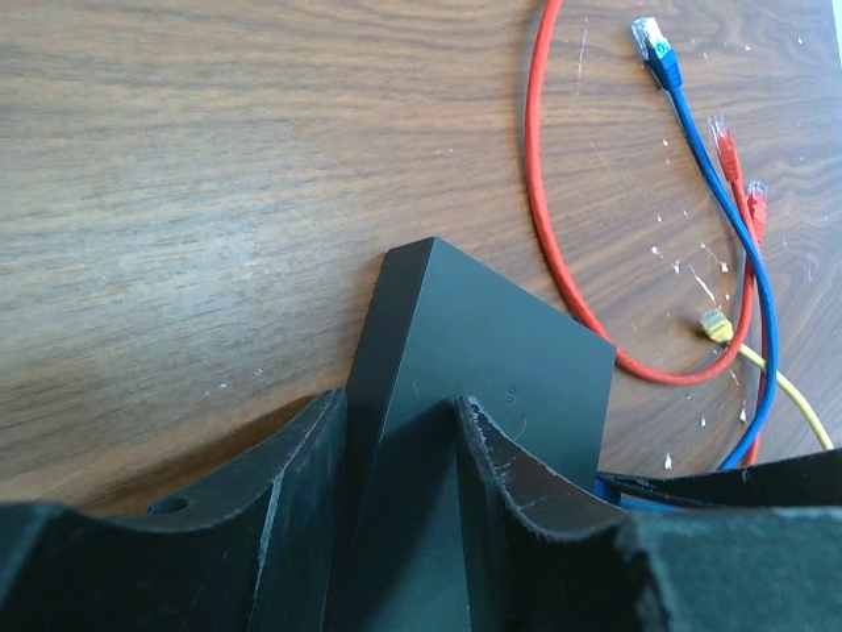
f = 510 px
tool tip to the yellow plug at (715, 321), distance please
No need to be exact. 0.23 m
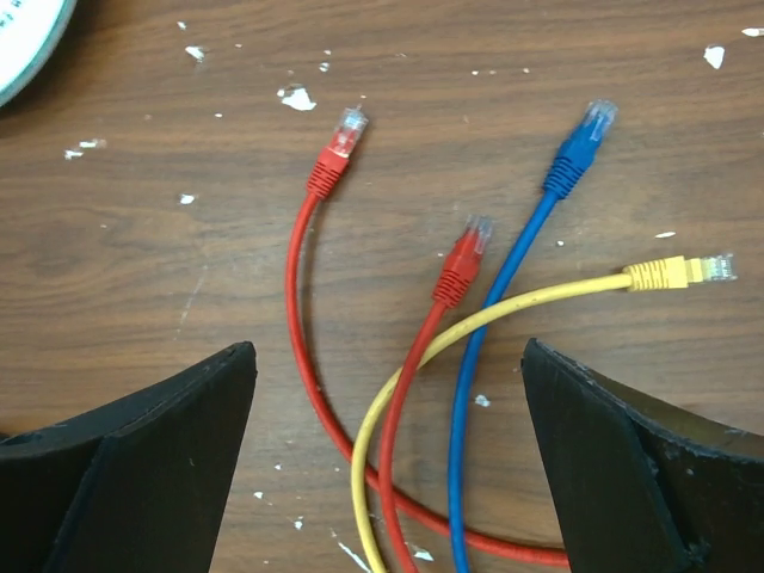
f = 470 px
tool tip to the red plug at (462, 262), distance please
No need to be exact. 0.07 m
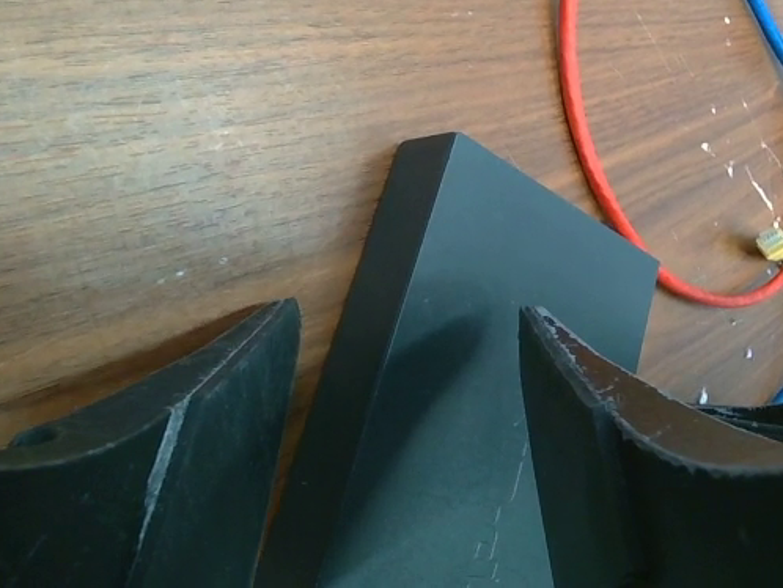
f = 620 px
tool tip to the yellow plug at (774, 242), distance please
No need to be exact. 0.23 m
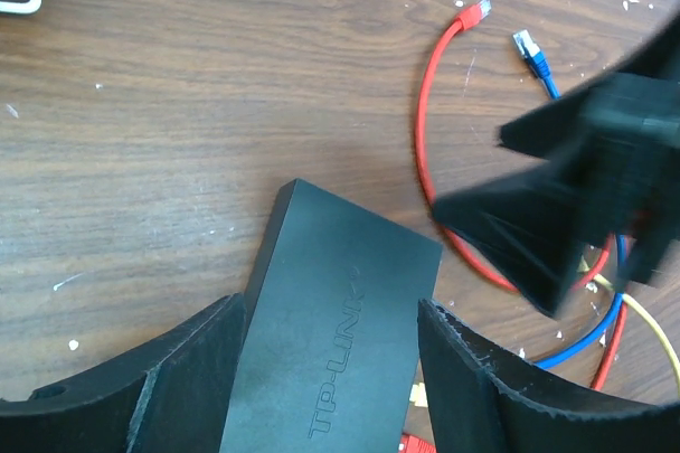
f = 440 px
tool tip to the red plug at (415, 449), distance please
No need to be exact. 0.14 m
